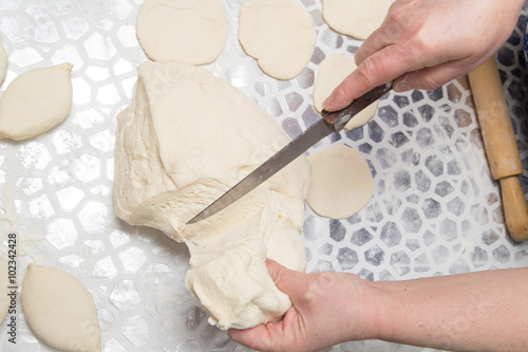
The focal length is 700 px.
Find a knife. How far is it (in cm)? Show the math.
Location: (295, 149)
Edges: (187, 223), (390, 81)
Size in pixels = sqrt((390 - 187)**2 + (223 - 81)**2) = 248 px
Actual size ~ 23.9 cm
Depth = focal length * actual size / size in pixels = 700 * 23.9 / 248 = 67.5 cm
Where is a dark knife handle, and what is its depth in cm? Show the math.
Location: (354, 107)
Edges: (328, 124), (392, 84)
Size in pixels = sqrt((392 - 328)**2 + (124 - 84)**2) = 75 px
Actual size ~ 7.2 cm
Depth = focal length * actual size / size in pixels = 700 * 7.2 / 75 = 67.2 cm
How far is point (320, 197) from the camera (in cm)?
86.0
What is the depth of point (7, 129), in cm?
79.7
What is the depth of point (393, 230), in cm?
88.0
